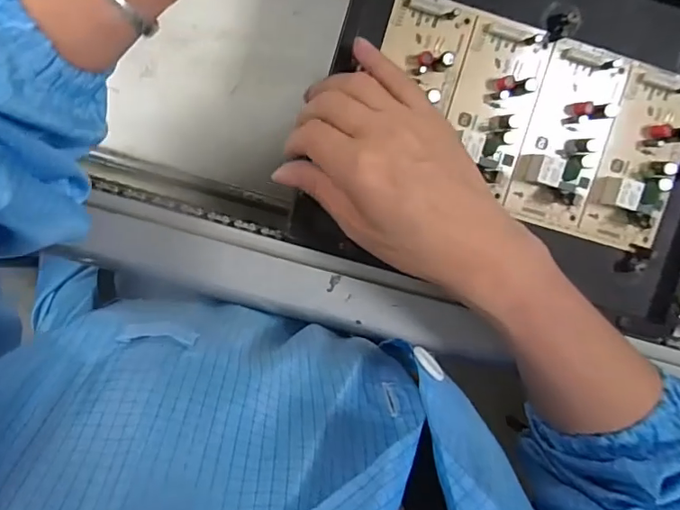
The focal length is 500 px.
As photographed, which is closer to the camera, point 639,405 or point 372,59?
point 372,59

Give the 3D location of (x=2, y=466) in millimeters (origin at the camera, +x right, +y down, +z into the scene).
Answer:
(-118, 73, 172)

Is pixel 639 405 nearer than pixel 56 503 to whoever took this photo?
No

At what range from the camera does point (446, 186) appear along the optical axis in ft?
0.857

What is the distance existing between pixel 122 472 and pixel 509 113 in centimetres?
30.2

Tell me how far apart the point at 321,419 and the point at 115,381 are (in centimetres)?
9.0

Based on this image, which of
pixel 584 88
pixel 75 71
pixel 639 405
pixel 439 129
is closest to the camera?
pixel 75 71

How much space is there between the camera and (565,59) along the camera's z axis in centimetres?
34.4

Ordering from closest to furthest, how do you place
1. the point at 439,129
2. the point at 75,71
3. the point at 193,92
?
the point at 75,71 < the point at 439,129 < the point at 193,92

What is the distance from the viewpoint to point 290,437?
216mm

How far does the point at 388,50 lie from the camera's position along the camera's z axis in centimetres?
32.4

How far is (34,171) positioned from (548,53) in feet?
1.063

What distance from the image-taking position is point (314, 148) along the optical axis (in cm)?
27.6

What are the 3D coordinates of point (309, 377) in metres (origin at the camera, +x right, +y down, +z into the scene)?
(-0.017, 0.058, 0.255)

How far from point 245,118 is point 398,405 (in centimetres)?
26.7

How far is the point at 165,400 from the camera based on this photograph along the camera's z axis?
208 millimetres

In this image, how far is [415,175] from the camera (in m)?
0.256

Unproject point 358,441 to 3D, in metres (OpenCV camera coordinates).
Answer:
(0.006, 0.081, 0.237)

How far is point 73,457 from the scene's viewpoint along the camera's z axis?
0.609 ft

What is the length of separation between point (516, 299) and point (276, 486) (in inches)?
6.17

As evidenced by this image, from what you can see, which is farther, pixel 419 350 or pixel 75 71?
pixel 419 350

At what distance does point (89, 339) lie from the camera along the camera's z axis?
0.753ft

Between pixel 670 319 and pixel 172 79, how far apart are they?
16.39 inches
